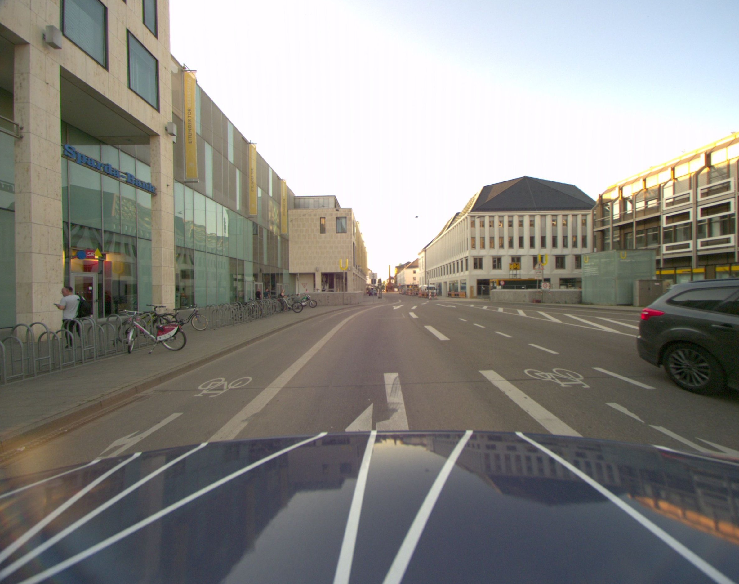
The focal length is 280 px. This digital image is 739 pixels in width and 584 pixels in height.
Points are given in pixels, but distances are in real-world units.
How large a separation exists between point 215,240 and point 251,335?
17593mm

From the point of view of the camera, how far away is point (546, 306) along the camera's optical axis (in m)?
20.6

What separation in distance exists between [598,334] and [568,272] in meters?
42.0

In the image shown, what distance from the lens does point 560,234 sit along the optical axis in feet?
140

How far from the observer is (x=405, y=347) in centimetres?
771

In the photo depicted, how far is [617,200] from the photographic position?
30.0 meters

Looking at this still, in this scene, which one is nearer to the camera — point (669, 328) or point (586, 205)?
point (669, 328)

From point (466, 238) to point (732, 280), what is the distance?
27.5 m

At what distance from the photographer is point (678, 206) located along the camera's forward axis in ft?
78.3

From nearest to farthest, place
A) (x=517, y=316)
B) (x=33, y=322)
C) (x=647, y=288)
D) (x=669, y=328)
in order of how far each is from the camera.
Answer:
(x=669, y=328)
(x=33, y=322)
(x=517, y=316)
(x=647, y=288)

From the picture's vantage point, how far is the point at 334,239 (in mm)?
43622

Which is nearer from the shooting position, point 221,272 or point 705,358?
point 705,358

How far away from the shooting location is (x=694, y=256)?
74.5 feet

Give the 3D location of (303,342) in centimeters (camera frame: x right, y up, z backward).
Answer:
(-207, -159, -892)

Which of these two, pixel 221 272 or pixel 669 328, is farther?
pixel 221 272

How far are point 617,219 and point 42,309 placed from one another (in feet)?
155

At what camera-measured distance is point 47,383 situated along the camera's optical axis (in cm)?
538

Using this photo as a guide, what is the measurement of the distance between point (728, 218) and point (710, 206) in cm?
150

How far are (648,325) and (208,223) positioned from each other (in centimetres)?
2645

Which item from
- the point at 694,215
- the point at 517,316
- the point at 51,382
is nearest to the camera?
the point at 51,382

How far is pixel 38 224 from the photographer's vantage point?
891 cm

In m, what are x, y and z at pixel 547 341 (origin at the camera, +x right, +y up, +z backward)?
(4.83, -1.35, -7.59)

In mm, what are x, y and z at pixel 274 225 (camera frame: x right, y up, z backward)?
(-12577, 8737, -37583)
